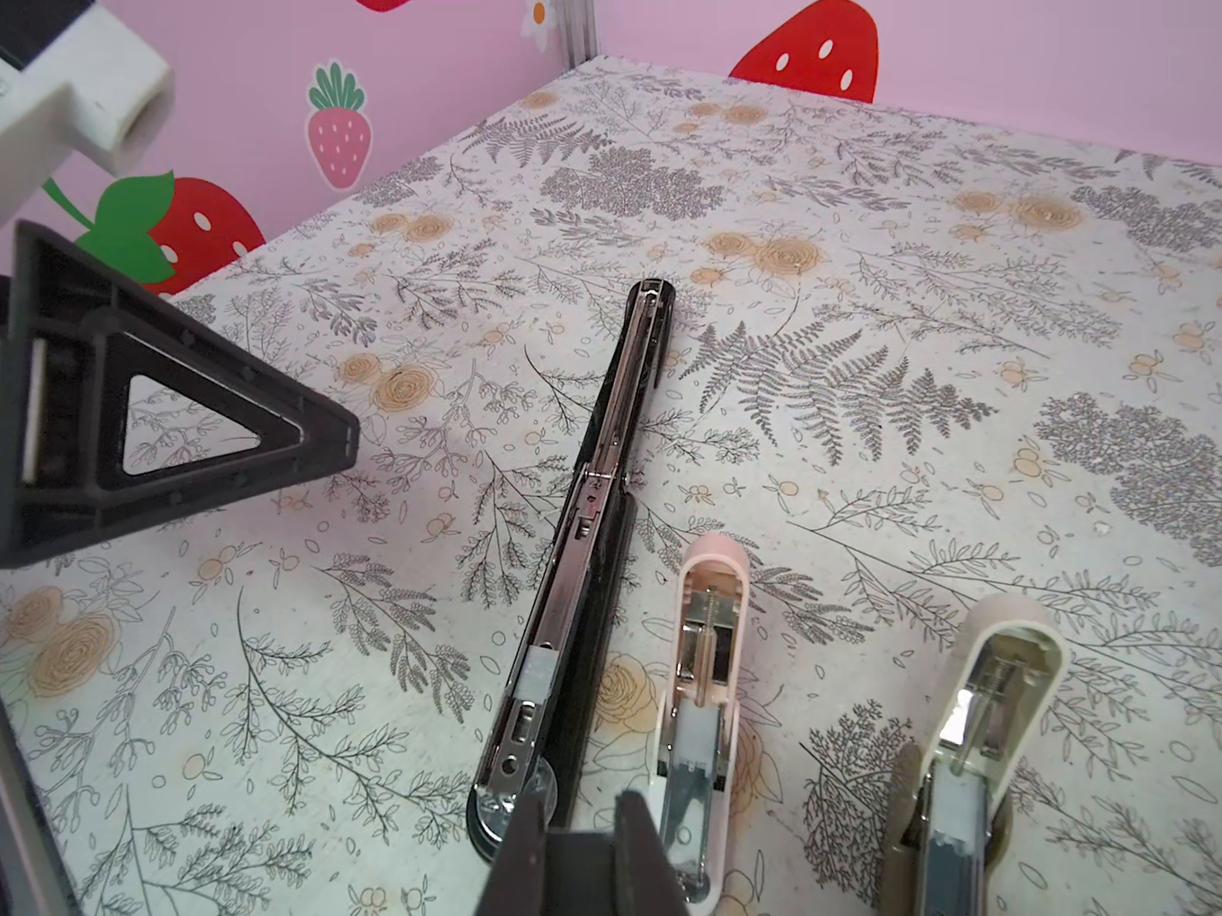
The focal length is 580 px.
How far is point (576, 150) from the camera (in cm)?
52.4
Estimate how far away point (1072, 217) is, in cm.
37.7
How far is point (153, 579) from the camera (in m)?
0.29
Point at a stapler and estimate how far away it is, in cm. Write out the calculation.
Location: (692, 758)
Edges: (658, 723), (736, 730)
Size in pixels = sqrt((736 - 658)^2 + (730 - 723)^2) = 78 px
True size ≈ 2.6 cm
Distance = focal length * true size / size in pixels = 580 * 2.6 / 78 = 19.3 cm
